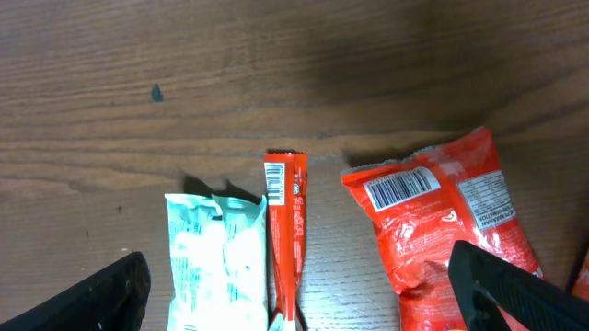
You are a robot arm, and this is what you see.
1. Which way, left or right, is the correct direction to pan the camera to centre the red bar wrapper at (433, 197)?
right
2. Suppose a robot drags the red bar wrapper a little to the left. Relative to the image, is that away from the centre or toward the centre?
toward the centre
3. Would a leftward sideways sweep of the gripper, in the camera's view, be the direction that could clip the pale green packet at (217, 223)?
yes
